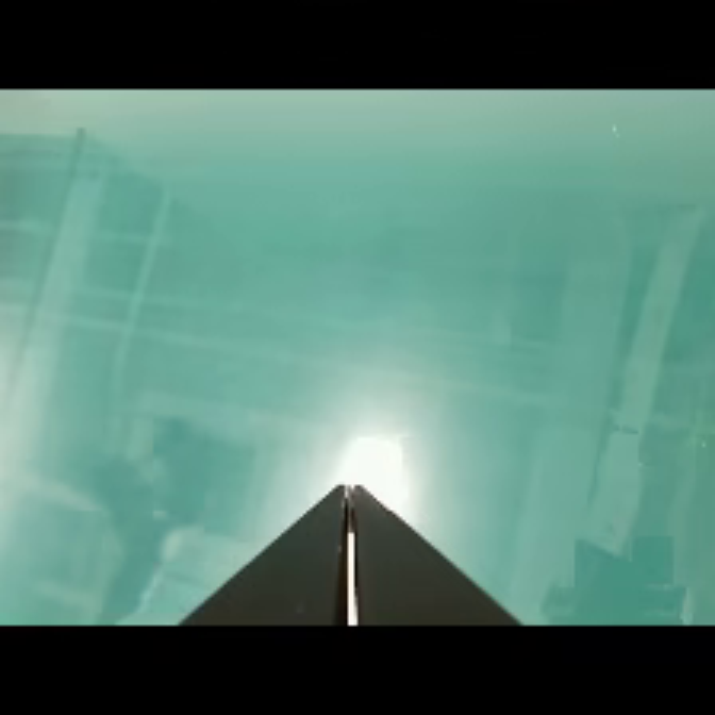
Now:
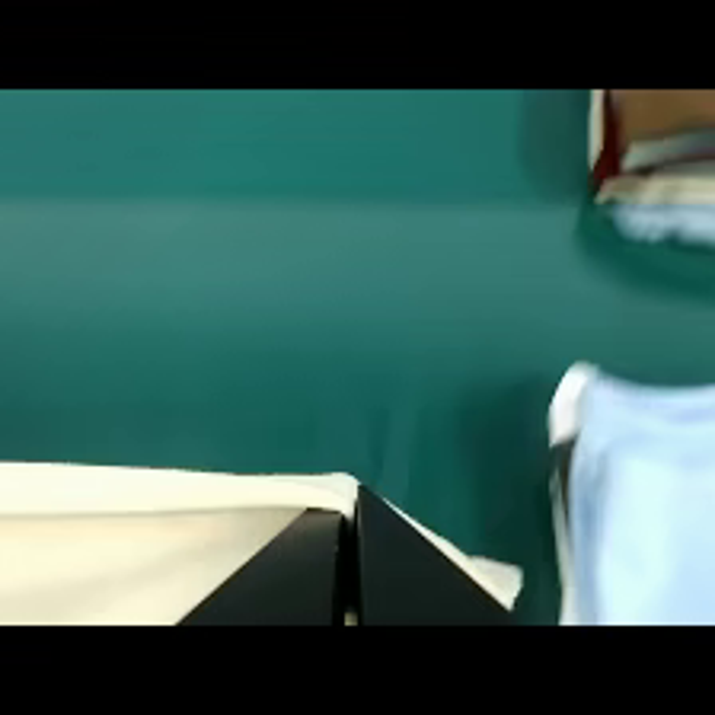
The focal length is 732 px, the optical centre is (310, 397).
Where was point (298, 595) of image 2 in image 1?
on the gripper
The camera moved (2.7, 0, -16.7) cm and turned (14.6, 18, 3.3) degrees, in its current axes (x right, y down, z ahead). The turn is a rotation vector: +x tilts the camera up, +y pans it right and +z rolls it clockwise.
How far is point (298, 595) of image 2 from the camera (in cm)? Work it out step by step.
Match in image 1: it moves with the camera, so can't triangulate
Estimated depth ≈ 11.3 cm
